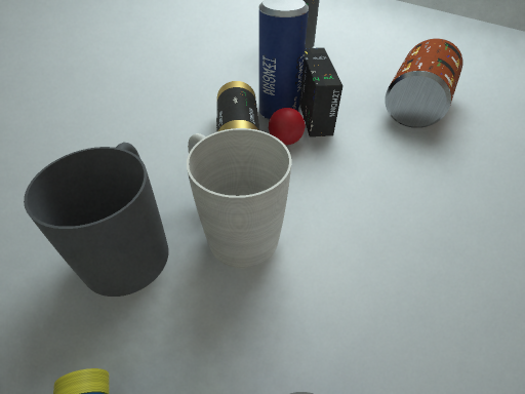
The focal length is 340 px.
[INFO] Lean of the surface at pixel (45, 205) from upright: 1 deg
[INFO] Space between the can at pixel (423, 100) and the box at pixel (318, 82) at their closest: 68 mm
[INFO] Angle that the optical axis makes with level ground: 47 deg
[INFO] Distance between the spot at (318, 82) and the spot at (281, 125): 62 mm
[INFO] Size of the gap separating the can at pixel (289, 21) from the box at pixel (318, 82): 4 mm
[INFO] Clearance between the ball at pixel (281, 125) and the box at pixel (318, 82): 9 mm
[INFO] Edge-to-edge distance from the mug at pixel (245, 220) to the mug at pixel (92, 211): 28 mm
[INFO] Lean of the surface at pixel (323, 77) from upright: 90 deg
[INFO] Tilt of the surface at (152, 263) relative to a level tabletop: 88 deg
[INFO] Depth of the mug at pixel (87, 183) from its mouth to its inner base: 84 mm
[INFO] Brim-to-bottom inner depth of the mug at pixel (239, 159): 93 mm
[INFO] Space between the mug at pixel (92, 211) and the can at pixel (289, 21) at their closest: 179 mm
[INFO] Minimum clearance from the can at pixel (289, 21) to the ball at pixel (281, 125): 15 mm
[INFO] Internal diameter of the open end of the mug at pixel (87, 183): 75 mm
